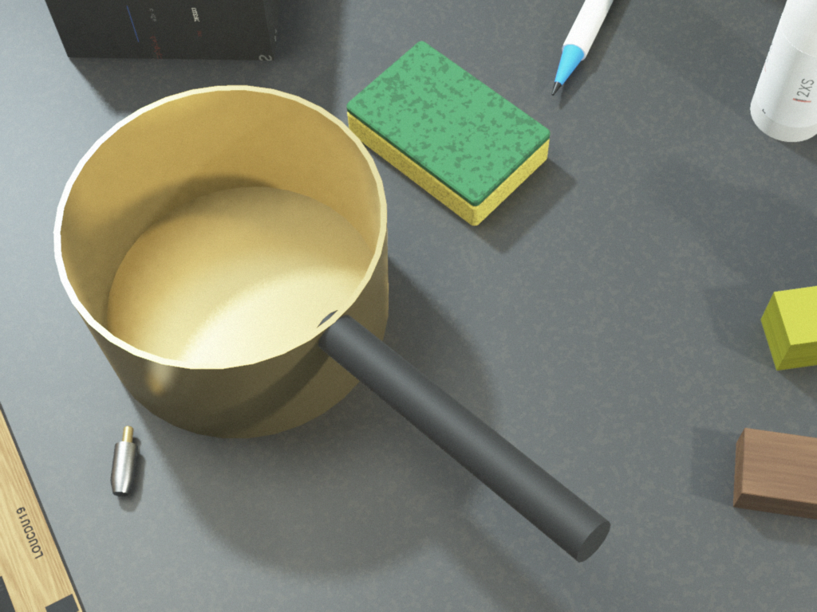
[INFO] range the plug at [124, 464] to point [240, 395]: 8 centimetres
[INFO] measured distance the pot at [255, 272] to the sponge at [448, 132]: 14 centimetres
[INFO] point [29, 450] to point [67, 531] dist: 5 centimetres
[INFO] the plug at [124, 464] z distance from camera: 67 centimetres
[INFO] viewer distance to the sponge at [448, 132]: 75 centimetres
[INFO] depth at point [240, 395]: 64 centimetres
